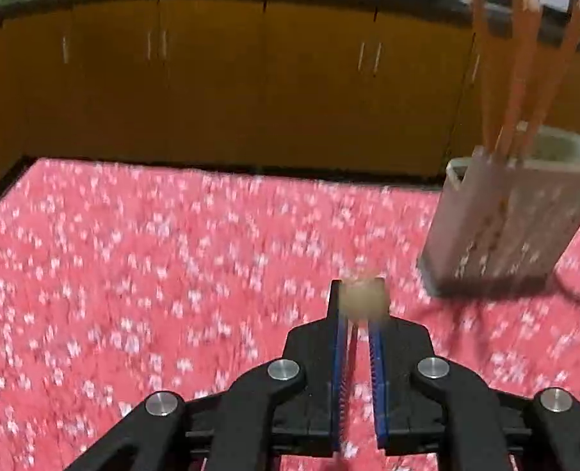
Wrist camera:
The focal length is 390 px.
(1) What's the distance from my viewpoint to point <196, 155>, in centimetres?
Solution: About 152.7 cm
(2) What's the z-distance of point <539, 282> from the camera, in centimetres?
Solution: About 32.7 cm
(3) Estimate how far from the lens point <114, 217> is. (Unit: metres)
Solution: About 0.379 m
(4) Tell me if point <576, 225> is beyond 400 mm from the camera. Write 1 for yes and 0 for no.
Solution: 0
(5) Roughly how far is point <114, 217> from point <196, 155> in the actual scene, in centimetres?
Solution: About 120.2 cm
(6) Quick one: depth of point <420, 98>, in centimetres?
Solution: About 135.2 cm
